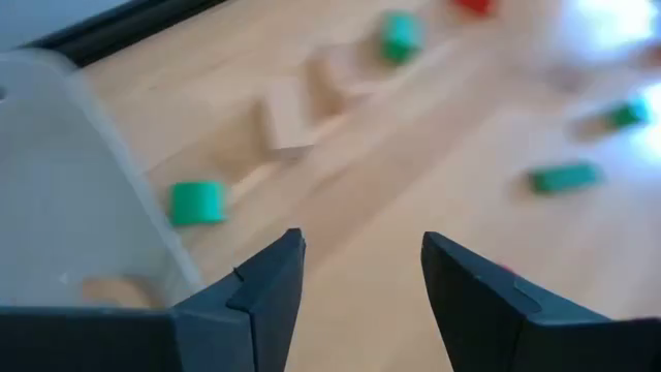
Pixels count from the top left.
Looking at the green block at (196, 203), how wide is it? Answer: The estimated width of the green block at (196, 203) is 3.9 cm.
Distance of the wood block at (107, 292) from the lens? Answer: Looking through the camera, the wood block at (107, 292) is about 21.4 cm away.
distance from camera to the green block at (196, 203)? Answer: The camera sees the green block at (196, 203) at a depth of 24.6 cm.
